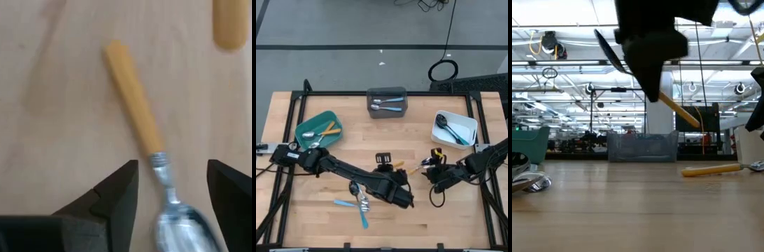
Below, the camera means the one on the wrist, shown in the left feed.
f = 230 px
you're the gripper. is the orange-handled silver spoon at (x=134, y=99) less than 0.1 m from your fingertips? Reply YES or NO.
YES.

